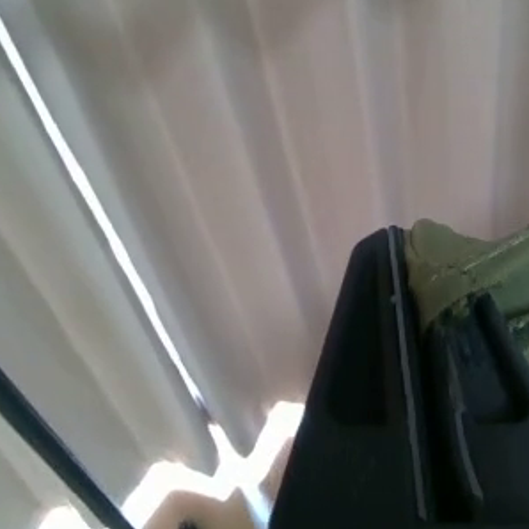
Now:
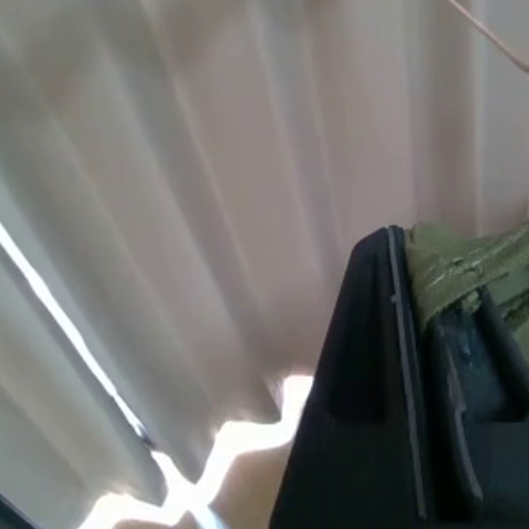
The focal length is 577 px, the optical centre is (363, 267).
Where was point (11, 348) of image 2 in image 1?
[88, 307]
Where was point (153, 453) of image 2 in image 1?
[209, 425]
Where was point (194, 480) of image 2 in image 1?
[245, 454]
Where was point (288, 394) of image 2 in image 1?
hidden
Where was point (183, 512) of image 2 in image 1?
[233, 487]
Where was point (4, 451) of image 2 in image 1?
[72, 405]
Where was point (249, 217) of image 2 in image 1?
[325, 201]
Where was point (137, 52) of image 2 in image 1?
[232, 26]
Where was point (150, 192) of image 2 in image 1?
[231, 167]
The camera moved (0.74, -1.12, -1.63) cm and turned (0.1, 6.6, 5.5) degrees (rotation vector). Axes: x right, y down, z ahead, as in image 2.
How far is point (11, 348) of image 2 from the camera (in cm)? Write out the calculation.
In image 1: (88, 307)
Lens distortion: small
Corrected for the turn = (88, 307) rotated by (-0.1, -6.6, -5.5) degrees = (7, 342)
Parallax in y = 342 − 348 = -6 px, too small to triangulate
Estimated depth ≈ 77.3 cm
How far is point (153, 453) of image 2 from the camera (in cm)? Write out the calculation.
In image 1: (209, 425)
Lens distortion: small
Corrected for the turn = (209, 425) rotated by (-0.1, -6.6, -5.5) degrees = (152, 450)
Parallax in y = 450 − 453 = -3 px, too small to triangulate
Estimated depth ≈ 101.0 cm
